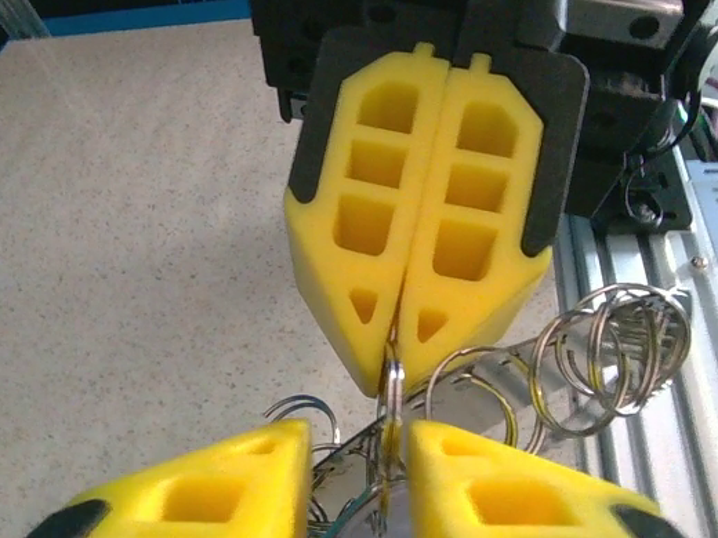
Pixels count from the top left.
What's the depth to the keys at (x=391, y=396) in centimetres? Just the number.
9.2
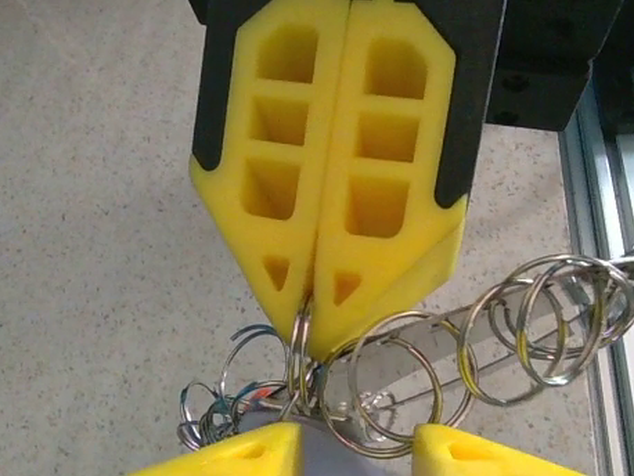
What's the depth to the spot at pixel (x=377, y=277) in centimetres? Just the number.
9.1
